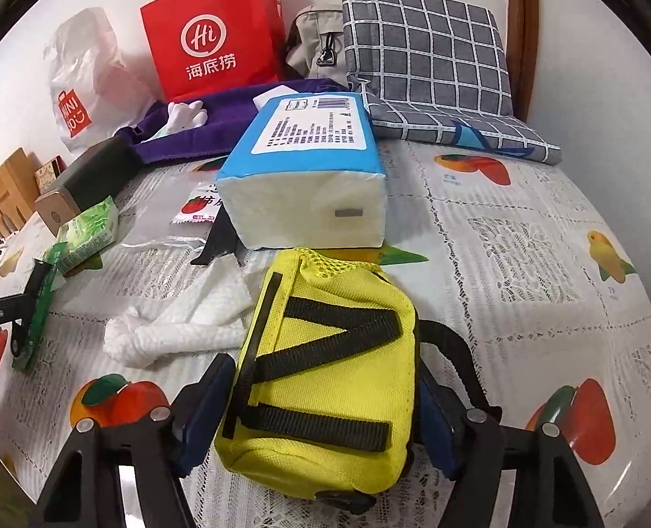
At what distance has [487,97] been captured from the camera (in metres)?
0.326

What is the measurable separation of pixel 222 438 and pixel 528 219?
251 millimetres

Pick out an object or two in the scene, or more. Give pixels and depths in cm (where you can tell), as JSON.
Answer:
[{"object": "crumpled white paper towel", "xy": [177, 318], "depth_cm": 13.0}, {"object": "blue tissue pack", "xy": [308, 178], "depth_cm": 13.4}, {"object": "checked cushion", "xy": [426, 60], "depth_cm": 30.9}, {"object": "yellow pouch", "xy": [327, 386], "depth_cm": 9.7}, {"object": "packet", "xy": [39, 323]}]

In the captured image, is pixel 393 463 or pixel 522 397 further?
pixel 522 397

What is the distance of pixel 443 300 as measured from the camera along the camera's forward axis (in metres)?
0.139

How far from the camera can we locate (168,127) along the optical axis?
316 mm

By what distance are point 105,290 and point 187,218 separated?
86 mm

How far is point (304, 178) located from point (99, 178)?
26.6 centimetres

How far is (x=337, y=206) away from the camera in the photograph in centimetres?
14.7

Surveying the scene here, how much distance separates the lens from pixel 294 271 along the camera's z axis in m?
0.128

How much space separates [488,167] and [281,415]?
11.09 inches

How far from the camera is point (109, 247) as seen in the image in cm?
19.5

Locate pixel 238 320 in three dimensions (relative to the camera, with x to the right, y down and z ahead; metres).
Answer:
(-0.045, 0.029, 0.138)

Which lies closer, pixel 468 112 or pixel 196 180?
pixel 196 180

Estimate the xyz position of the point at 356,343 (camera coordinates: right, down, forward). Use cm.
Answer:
(1.2, 3.1, 10.6)

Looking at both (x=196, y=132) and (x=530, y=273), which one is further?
(x=196, y=132)

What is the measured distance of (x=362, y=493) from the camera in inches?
2.76

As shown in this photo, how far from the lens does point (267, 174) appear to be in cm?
13.3
